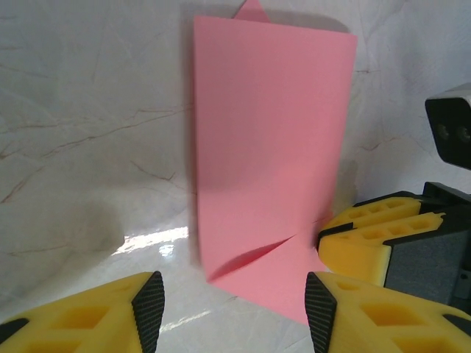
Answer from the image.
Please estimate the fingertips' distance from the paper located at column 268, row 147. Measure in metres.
Roughly 0.065 m
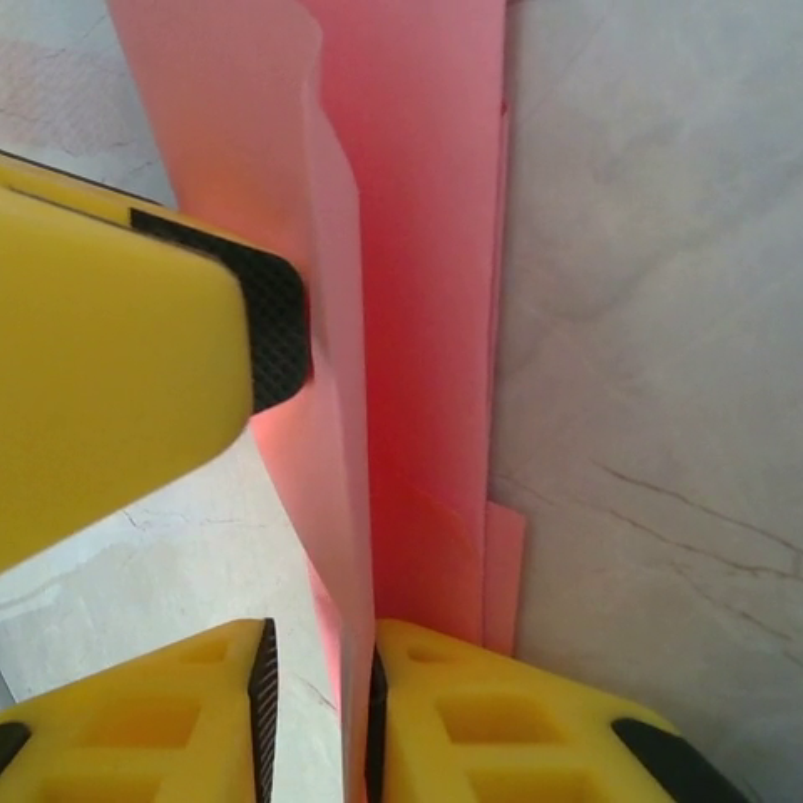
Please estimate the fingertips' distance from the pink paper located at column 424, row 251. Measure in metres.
Roughly 0.057 m
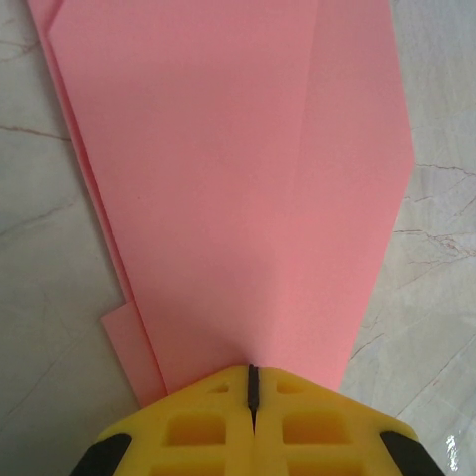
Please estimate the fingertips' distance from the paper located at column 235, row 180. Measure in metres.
Roughly 0.049 m
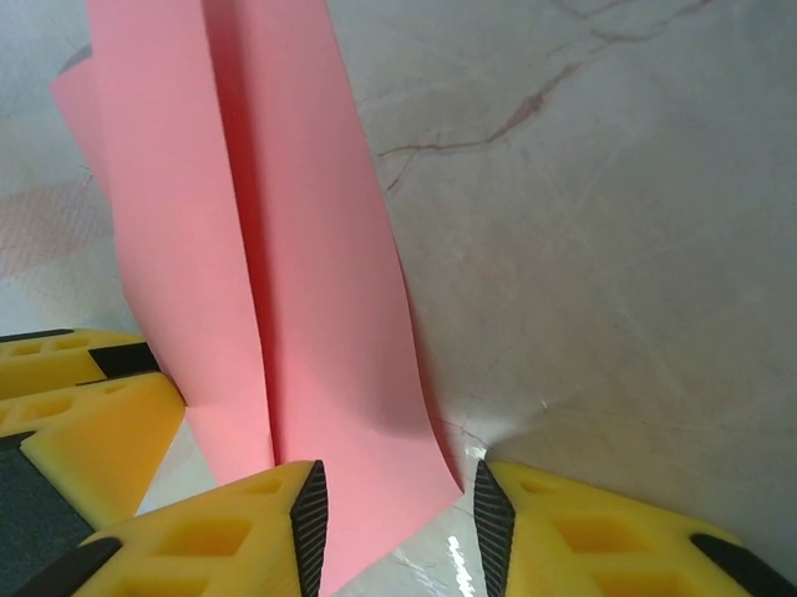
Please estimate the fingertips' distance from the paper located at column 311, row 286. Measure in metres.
Roughly 0.042 m
